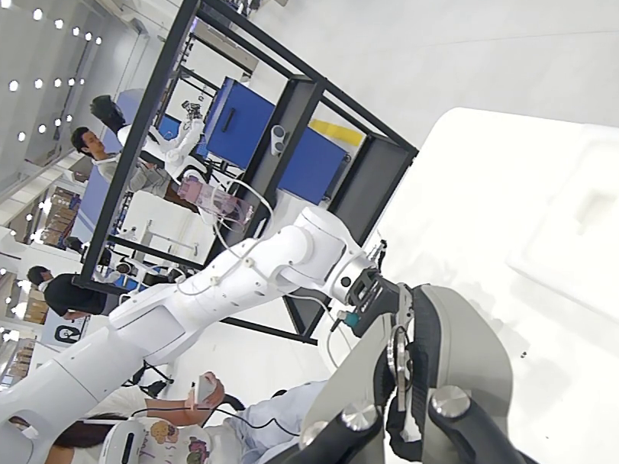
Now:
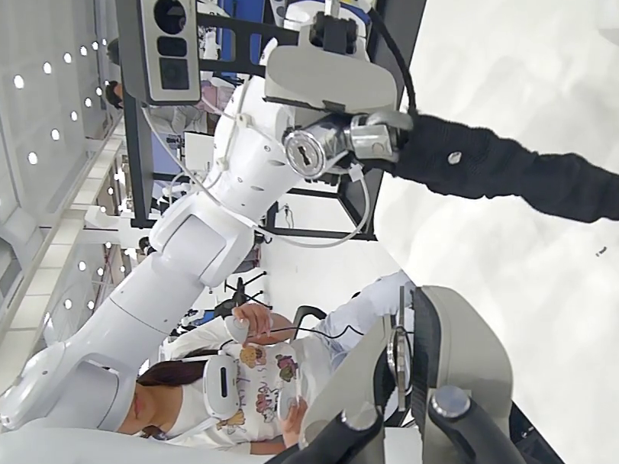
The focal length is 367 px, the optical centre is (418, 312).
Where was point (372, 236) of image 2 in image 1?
[309, 339]
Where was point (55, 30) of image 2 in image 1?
[36, 56]
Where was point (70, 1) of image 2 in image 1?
[62, 37]
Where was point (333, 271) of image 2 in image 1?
[256, 361]
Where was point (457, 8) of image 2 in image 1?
[422, 202]
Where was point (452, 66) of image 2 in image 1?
[410, 239]
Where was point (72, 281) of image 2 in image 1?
out of view
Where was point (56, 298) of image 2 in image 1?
out of view
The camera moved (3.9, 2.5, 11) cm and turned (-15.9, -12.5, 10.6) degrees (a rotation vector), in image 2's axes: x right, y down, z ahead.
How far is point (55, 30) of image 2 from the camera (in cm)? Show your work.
Same point in image 1: (36, 56)
Lens distortion: too large to triangulate
Depth by eye: about 422.6 cm
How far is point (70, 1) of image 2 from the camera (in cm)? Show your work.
Same point in image 1: (62, 37)
Lens distortion: too large to triangulate
Depth by eye: about 426.4 cm
